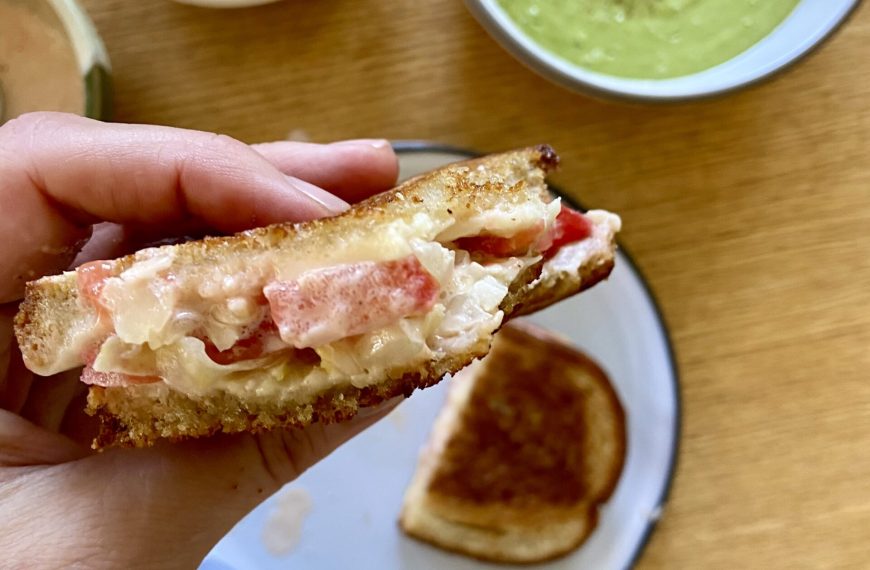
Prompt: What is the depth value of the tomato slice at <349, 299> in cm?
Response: 22

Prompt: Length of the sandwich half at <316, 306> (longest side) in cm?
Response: 11

